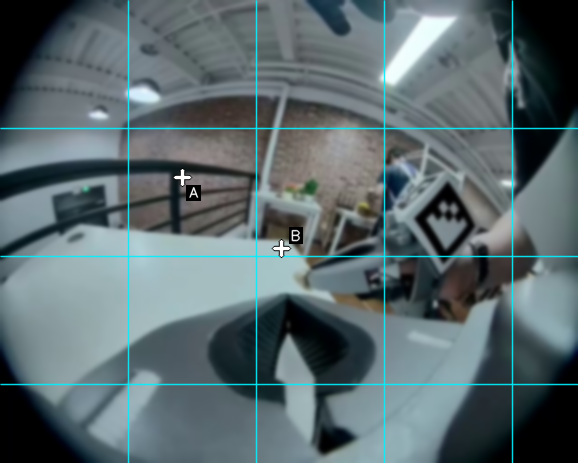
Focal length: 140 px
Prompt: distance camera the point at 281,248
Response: Approximately 0.4 m.

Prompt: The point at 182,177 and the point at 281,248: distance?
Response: 3.2 m

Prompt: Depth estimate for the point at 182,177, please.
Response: It's roughly 2.4 m from the lens.

